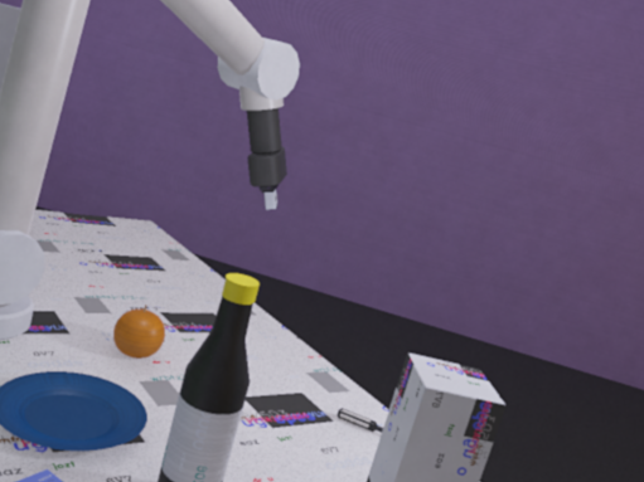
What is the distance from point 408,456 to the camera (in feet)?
1.95

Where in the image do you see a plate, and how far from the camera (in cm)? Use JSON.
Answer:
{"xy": [68, 410], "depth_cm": 75.4}

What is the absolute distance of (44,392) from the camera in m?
0.77

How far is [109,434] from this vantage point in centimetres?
72.5

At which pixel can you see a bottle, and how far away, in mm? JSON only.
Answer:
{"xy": [207, 413], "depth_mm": 609}

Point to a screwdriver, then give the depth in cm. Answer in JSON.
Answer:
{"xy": [358, 420], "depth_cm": 91.2}

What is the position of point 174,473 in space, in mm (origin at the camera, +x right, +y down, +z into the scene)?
(-133, 209, 626)

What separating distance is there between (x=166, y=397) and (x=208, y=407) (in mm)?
265

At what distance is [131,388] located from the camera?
849 millimetres

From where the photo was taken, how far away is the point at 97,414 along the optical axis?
30.05 inches

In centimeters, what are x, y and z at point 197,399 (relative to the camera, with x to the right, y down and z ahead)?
(-10.9, 13.9, 60.8)

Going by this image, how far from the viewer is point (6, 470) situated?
0.64m

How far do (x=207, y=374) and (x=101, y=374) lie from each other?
1.024 feet

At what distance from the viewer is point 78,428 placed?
728 mm

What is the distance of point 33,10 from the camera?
2.623 ft
